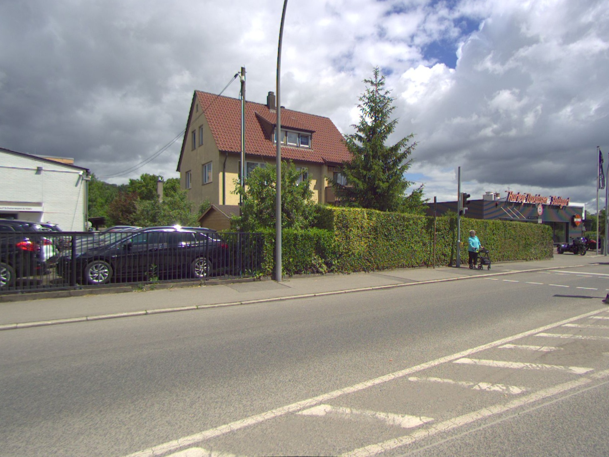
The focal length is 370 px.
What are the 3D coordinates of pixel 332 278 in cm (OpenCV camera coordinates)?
(87, 147, 1151)

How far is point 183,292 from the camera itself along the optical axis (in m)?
8.56

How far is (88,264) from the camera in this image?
9514 millimetres

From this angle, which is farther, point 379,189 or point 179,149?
point 179,149

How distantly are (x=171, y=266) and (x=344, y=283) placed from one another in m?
4.88

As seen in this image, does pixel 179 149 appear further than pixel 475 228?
Yes

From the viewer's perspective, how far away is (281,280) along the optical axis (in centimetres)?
1080

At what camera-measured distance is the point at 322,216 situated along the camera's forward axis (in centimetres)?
1281

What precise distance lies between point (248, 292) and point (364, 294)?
280 centimetres

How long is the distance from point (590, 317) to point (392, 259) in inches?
315

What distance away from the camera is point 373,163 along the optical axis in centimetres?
1842

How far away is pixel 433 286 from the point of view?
1047 cm

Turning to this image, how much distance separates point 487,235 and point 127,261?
628 inches

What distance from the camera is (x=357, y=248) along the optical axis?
13.3 m

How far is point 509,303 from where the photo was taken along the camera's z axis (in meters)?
7.95

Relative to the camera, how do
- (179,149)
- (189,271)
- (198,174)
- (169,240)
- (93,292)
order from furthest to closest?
(179,149) → (198,174) → (189,271) → (169,240) → (93,292)

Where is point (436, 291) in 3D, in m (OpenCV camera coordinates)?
(3.43, 1.56, 9.71)

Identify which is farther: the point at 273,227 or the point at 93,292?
the point at 273,227

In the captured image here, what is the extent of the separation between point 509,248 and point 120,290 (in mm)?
18575

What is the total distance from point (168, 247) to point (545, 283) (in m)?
10.9

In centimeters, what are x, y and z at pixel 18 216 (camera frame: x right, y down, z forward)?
(-1867, -79, 2435)

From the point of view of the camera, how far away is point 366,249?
13564 mm

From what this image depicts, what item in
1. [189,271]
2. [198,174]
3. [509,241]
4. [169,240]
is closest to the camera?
[169,240]
